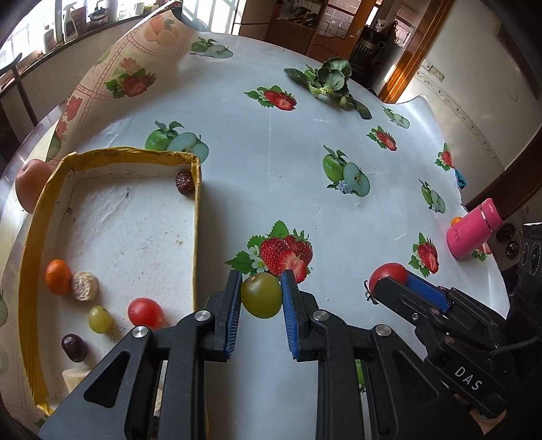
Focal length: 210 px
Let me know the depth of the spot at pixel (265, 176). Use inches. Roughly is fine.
It's roughly 10 in from the lens.

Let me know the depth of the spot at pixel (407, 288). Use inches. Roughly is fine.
It's roughly 4 in from the lens.

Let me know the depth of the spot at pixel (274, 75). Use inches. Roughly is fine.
It's roughly 13 in from the lens.

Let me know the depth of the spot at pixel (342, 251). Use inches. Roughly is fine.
It's roughly 9 in from the lens.

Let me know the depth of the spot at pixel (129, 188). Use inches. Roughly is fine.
It's roughly 8 in from the lens.

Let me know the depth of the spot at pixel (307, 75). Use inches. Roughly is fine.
It's roughly 15 in from the lens.

